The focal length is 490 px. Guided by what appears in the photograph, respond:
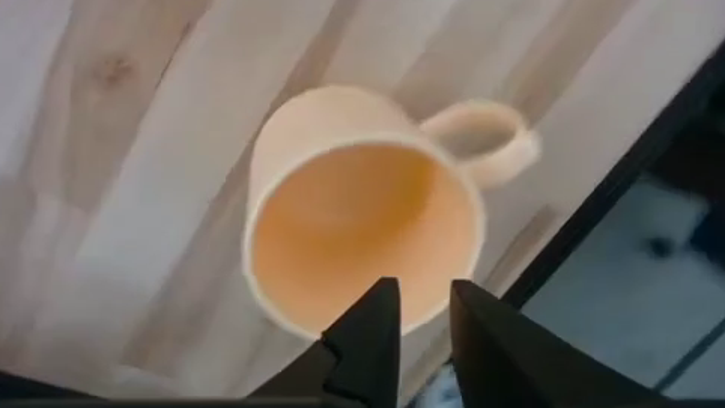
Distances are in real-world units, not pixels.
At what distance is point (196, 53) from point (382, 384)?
0.190 metres

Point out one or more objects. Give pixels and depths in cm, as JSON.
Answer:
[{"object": "mug", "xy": [366, 228], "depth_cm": 25.4}]

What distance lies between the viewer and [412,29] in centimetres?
22.7

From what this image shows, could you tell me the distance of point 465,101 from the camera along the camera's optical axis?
0.248 metres

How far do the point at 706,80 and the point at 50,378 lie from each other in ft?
1.330

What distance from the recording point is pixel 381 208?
25.8 centimetres

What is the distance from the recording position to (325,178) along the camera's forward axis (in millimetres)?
248

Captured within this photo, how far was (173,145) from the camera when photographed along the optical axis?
231 millimetres

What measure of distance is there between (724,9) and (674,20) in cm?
3.0

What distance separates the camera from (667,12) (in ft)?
0.808

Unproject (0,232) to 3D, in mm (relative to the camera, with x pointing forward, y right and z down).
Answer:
(234, -171, 14)

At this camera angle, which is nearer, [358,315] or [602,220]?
[358,315]

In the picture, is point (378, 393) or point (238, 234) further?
point (238, 234)

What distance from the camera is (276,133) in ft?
0.656

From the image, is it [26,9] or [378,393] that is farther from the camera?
[26,9]

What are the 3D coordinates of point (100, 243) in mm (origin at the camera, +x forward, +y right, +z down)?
(246, -130, 20)

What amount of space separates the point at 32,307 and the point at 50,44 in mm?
136

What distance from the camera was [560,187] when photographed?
11.17 inches
